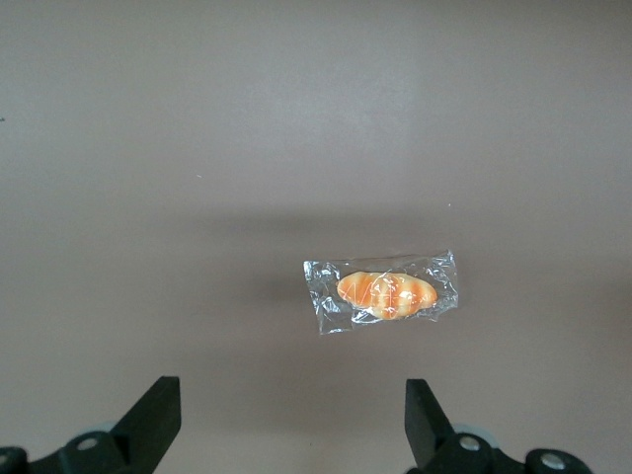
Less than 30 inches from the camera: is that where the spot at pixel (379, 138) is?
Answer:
yes
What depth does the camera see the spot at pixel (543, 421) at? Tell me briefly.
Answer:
Around 22.9 inches.
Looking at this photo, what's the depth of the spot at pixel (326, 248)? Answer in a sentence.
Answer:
It's 20.7 inches away.
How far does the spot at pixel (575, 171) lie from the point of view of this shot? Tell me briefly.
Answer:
Around 19.5 inches.
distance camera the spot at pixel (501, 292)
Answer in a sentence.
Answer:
The depth is 21.1 inches.
